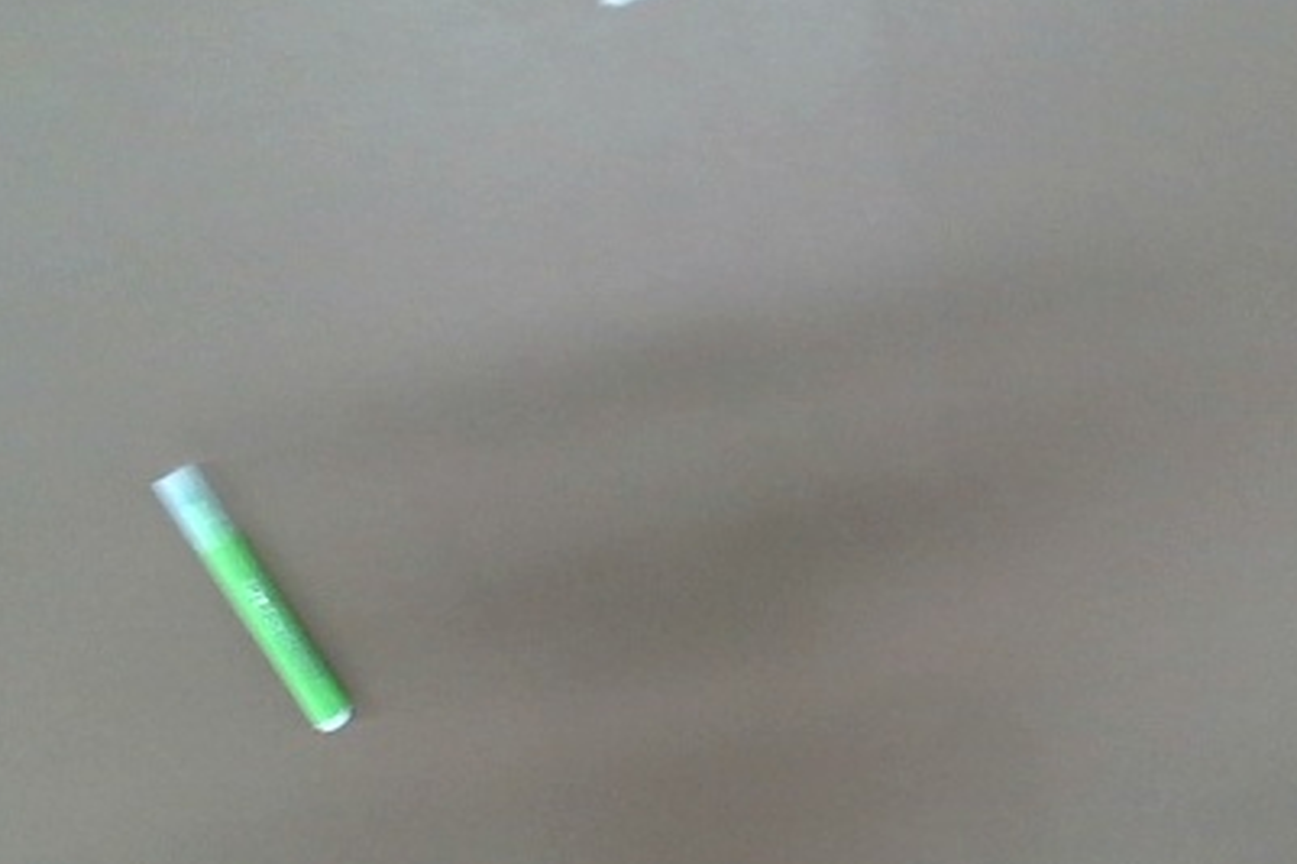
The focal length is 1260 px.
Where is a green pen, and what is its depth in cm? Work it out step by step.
Location: (185, 490)
Endpoints: (173, 474), (341, 727)
Apparent span = √((341 - 173)² + (727 - 474)²) = 304 px
Real span ≈ 13.2 cm
Distance = focal length · real span / apparent span = 1260 · 13.2 / 304 = 54.7 cm
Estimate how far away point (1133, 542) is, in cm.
54.6
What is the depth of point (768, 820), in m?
0.59
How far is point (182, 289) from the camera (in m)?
0.50
